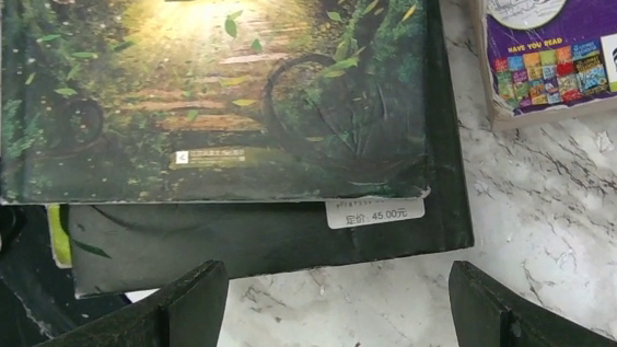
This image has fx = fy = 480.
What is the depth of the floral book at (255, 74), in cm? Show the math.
Actual span: about 14.9 cm
Edges: (2, 74), (425, 74)
Span in pixels = 425 - 2 = 423 px
Distance from the camera = focal length * actual span / span in pixels = 480 * 14.9 / 423 = 16.9 cm
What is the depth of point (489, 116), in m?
0.26
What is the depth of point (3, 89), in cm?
16.7
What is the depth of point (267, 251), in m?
0.17
